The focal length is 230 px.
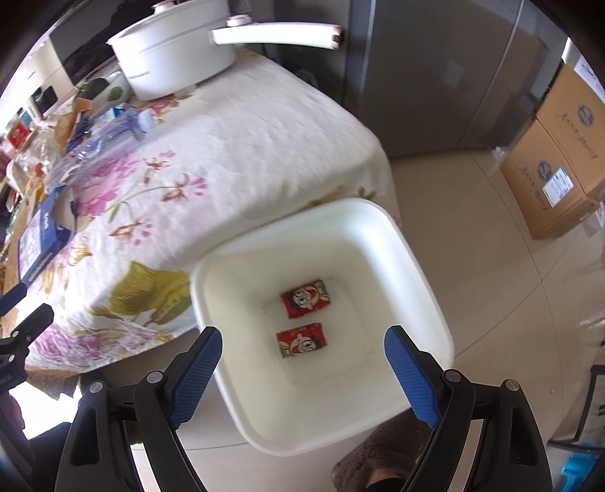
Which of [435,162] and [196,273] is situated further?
[435,162]

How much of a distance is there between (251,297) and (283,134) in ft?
0.790

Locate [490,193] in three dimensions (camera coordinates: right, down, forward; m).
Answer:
(0.623, -0.242, 0.567)

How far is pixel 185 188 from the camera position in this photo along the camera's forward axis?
0.200 metres

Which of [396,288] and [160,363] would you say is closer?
[396,288]

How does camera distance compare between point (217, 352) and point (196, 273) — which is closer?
point (217, 352)

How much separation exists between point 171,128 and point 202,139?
0.254ft

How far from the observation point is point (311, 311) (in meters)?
0.429

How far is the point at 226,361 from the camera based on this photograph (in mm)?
206

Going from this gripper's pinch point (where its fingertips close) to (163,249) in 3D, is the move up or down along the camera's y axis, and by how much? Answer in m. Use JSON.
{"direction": "up", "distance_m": 0.051}

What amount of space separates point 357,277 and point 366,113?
1.062ft

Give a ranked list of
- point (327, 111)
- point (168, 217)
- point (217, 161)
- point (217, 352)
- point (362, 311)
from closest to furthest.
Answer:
point (217, 352), point (168, 217), point (217, 161), point (327, 111), point (362, 311)

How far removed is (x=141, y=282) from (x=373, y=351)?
14.95 inches

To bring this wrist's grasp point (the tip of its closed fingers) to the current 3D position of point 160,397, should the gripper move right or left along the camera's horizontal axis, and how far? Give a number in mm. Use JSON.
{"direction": "left", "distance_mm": 50}

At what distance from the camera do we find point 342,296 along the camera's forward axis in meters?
0.441

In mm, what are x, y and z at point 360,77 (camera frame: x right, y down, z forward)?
(101, -338, 306)

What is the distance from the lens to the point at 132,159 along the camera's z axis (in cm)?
22.8

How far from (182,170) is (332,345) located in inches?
14.74

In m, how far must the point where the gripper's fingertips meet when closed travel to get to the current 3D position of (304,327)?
0.303

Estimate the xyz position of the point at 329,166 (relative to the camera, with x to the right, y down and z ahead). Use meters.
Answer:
(0.024, -0.093, 0.203)

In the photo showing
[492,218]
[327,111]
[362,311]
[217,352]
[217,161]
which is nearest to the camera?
[217,352]

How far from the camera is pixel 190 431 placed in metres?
0.382

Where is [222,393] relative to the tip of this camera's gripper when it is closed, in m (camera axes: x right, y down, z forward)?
(-0.076, 0.080, 0.054)

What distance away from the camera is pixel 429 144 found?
0.520 meters

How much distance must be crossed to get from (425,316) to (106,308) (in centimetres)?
34.0

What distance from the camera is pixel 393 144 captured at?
19.23 inches

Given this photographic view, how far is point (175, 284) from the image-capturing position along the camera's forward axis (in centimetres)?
23.1
